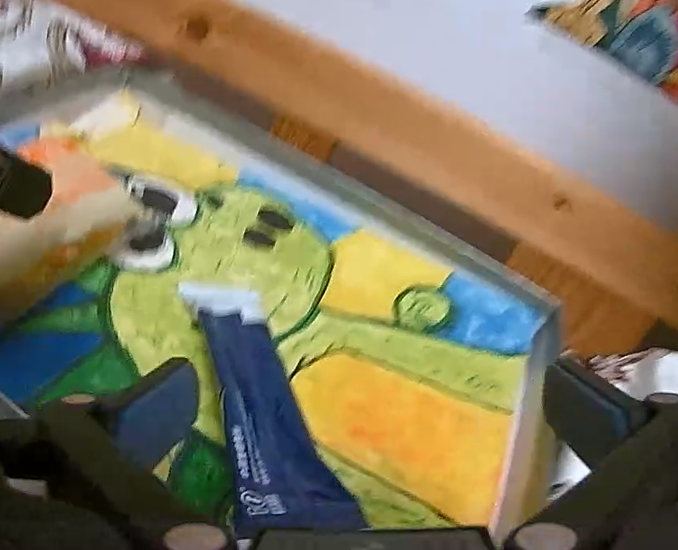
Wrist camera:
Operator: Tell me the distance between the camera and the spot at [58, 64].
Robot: ~0.344 m.
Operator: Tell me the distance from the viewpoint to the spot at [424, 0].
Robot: ~0.416 m.
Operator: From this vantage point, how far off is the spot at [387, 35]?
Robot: ~0.432 m.
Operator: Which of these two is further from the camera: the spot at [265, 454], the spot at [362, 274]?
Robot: The spot at [362, 274].
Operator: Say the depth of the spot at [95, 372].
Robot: ~0.246 m.
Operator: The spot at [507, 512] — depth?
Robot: ~0.251 m.
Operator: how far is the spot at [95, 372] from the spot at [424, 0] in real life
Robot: ~0.348 m.
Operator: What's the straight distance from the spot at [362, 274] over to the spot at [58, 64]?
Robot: ~0.241 m.
